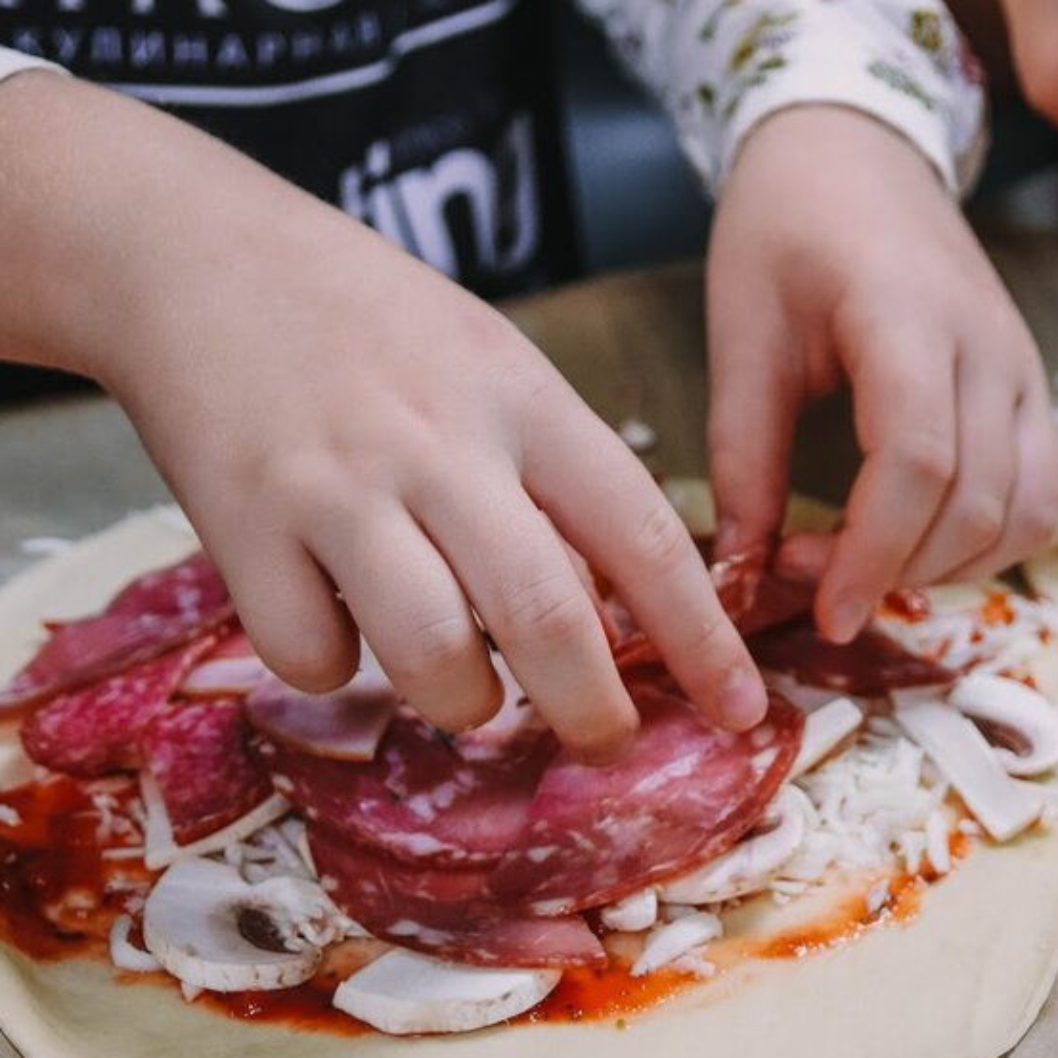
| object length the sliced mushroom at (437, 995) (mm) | 34 |
